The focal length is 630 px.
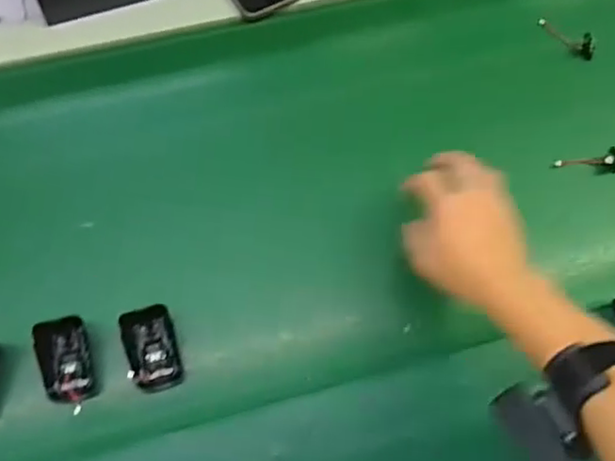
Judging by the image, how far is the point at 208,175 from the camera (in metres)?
0.876

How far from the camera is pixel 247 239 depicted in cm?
90.2

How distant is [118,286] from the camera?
0.842 meters

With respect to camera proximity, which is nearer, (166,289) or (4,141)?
(4,141)

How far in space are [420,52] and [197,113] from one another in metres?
0.322

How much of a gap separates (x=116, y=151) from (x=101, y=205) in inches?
2.96

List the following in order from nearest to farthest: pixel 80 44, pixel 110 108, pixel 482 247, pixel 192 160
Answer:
pixel 482 247 < pixel 80 44 < pixel 110 108 < pixel 192 160

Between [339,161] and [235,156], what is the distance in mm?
151

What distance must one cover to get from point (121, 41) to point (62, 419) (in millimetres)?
415

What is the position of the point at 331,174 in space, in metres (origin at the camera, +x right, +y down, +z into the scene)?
(0.035, -0.082, 0.916)

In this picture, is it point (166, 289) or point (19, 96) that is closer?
point (19, 96)

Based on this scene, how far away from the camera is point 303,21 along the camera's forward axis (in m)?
0.857

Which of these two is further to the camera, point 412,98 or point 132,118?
point 412,98

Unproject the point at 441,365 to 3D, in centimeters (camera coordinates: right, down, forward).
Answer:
(12.3, 12.4, 60.5)

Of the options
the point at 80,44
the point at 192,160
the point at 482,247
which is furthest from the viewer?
the point at 192,160

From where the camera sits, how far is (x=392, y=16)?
861 mm

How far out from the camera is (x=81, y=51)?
688mm

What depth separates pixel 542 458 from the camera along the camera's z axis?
0.425 m

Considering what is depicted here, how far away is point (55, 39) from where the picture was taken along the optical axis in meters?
0.668

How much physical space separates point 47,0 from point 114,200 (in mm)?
296

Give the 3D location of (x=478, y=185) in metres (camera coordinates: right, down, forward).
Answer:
(0.142, -0.039, 0.537)

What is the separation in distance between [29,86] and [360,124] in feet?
1.477

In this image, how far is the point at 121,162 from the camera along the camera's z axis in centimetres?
81.4
